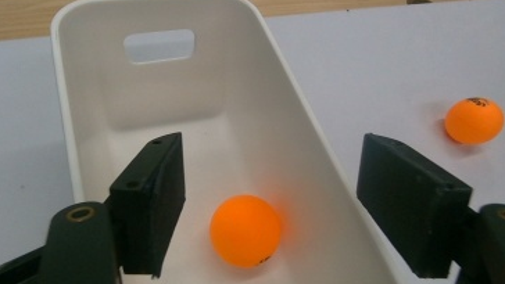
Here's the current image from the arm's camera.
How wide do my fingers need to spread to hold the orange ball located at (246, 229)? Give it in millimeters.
approx. 41 mm
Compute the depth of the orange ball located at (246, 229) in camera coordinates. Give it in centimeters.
approx. 17.0 cm
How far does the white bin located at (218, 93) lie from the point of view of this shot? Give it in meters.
approx. 0.217 m
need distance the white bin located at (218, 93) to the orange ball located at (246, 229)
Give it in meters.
approx. 0.100 m
